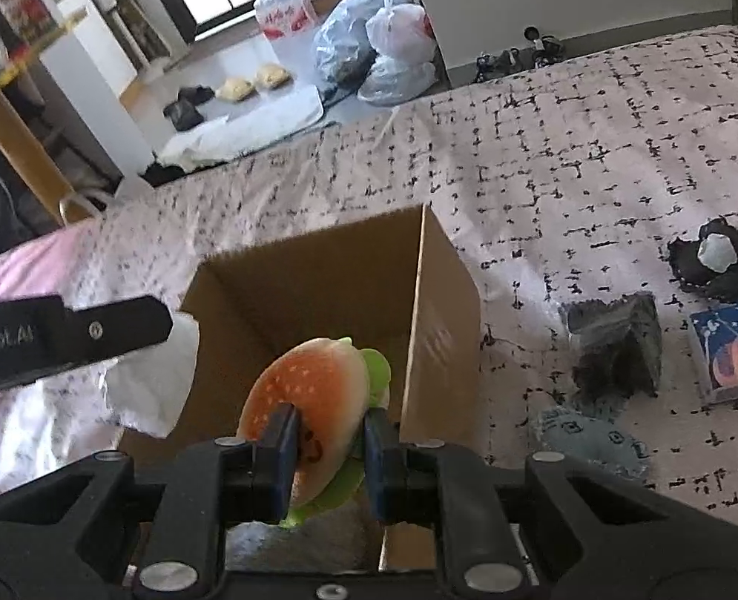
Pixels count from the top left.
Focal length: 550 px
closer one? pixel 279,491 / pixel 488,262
Going with pixel 279,491.
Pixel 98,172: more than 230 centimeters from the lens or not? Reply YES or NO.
NO
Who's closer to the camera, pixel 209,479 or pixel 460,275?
Pixel 209,479, by the look of it.
